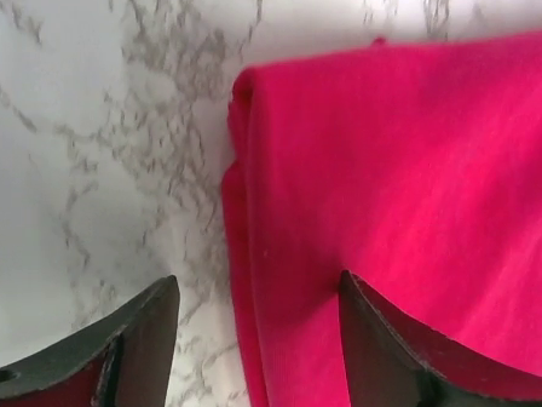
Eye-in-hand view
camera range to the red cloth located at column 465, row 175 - 17 cm.
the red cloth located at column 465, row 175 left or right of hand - Right.
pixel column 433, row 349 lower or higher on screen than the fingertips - Lower.
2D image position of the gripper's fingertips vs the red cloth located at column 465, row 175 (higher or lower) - Lower.
